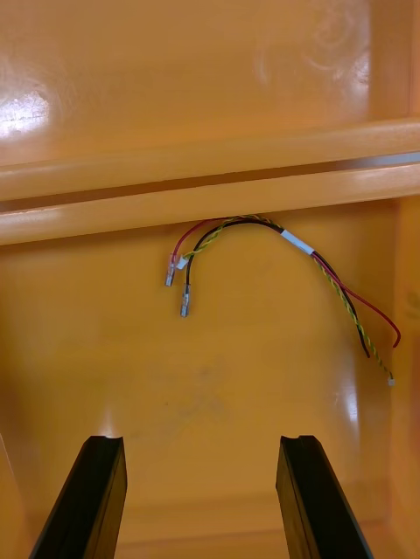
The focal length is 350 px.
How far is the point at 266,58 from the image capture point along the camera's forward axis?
199 mm

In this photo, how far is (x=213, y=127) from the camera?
0.685 ft

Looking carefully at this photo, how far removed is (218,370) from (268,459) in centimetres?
8.9

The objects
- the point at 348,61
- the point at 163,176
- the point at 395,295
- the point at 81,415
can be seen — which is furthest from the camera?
the point at 81,415

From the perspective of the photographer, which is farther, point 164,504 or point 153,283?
point 164,504

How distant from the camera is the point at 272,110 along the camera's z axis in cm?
20.7

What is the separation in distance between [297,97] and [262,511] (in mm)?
312

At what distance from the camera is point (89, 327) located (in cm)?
24.1

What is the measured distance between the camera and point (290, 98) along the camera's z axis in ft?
0.673

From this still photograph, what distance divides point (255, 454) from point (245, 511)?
0.057 metres

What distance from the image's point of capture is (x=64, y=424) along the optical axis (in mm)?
260

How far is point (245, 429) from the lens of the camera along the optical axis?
26.3 cm

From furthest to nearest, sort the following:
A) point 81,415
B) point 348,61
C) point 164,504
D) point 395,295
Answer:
point 164,504 → point 81,415 → point 395,295 → point 348,61

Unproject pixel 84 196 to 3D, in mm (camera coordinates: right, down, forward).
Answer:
(-54, -38, 158)

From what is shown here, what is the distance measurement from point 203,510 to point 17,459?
0.155 meters

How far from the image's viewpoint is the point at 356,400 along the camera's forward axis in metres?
0.257

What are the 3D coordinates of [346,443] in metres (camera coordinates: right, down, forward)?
(0.113, 0.128, 0.267)

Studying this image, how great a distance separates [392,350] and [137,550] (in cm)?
26.7

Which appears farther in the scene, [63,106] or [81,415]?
[81,415]

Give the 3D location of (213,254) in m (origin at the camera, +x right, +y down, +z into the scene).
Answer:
(0.007, -0.016, 0.229)

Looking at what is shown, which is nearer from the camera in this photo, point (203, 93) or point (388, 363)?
point (203, 93)

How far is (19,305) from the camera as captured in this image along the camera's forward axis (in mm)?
236

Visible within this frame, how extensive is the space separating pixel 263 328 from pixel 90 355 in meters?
0.124
